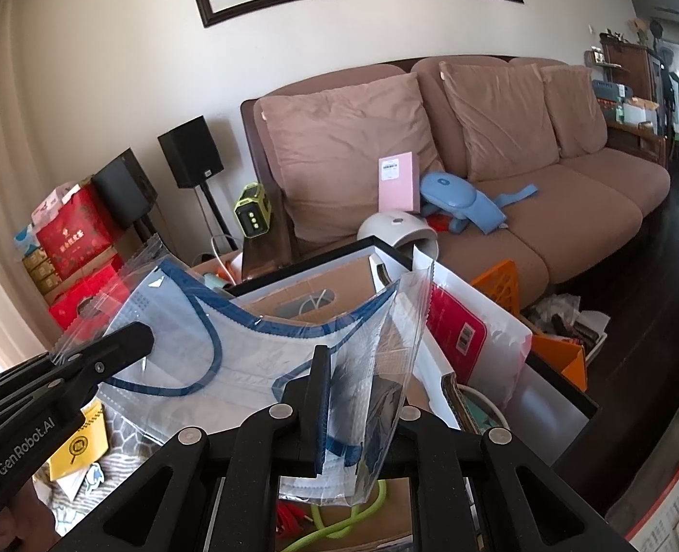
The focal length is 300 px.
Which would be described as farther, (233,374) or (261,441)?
(233,374)

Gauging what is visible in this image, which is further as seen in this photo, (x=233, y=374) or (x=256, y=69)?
(x=256, y=69)

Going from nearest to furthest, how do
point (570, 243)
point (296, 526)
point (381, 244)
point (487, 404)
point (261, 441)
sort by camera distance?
1. point (261, 441)
2. point (296, 526)
3. point (487, 404)
4. point (381, 244)
5. point (570, 243)

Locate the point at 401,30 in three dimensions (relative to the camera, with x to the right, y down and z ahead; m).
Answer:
(0.269, -1.075, 0.955)

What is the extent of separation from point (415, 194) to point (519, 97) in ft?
2.531

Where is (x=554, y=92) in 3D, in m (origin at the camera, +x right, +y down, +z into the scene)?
(0.995, -0.858, 0.911)

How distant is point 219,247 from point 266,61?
0.806m

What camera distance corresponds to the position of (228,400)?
13.6 centimetres

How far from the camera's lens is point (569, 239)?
2.103ft

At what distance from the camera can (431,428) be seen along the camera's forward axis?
2.90 inches

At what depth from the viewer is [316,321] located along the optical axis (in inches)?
13.18

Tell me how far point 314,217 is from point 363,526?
809 mm

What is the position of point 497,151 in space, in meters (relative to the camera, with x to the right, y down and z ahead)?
(0.606, -0.479, 0.956)

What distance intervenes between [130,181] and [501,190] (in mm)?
1242

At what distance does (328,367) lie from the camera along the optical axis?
0.348 feet

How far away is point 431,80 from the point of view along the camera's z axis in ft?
2.989

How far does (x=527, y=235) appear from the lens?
0.694m

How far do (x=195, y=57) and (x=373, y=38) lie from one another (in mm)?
733

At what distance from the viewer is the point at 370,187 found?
0.866 metres

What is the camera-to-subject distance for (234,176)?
1130 millimetres

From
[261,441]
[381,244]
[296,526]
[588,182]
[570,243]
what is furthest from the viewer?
[588,182]

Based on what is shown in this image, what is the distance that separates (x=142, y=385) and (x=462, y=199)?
0.779 metres

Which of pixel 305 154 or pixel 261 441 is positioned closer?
pixel 261 441
